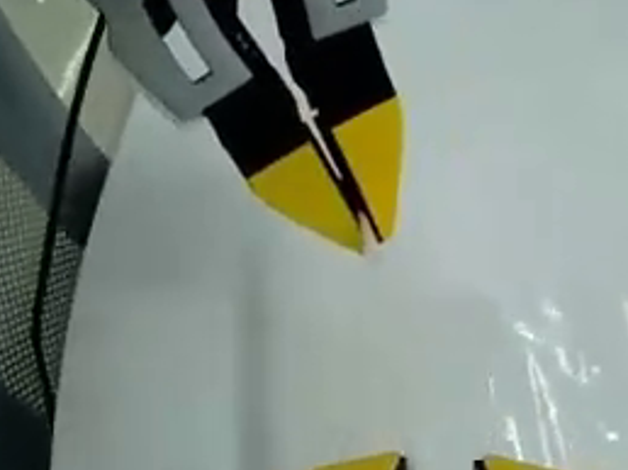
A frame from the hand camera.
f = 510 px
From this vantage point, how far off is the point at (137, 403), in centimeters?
19.4
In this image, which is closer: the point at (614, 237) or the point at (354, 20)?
point at (354, 20)
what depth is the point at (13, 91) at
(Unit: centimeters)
23.1
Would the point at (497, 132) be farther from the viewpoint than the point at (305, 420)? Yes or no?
Yes.
